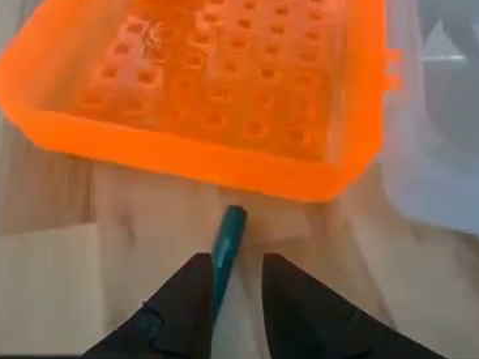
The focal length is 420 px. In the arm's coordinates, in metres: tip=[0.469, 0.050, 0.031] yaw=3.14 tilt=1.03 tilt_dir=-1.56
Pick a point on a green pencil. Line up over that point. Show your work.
Green pencil: at (226, 244)
Where the gripper would land: (239, 312)
Error right in the image: about -0.003 m
Error up in the image: about 0.020 m
Image right, in the arm's axes = (cos(yaw), sin(yaw)) = (cos(3.14), sin(3.14)) = (-1.000, 0.002)
Image up, in the arm's axes = (-sin(yaw), cos(yaw)) = (-0.002, -1.000)
Move = error right * image right + error up * image up = -0.003 * (-1.000, 0.002) + 0.020 * (-0.002, -1.000) = (0.003, -0.020) m
New position = tip + move = (0.469, 0.050) + (0.003, -0.020) = (0.472, 0.030) m
Length of the move = sqrt(0.003^2 + (-0.020)^2) = 0.02022 m
Lined up before moving (within 0.02 m)? 0.02022 >= 0.02, so no
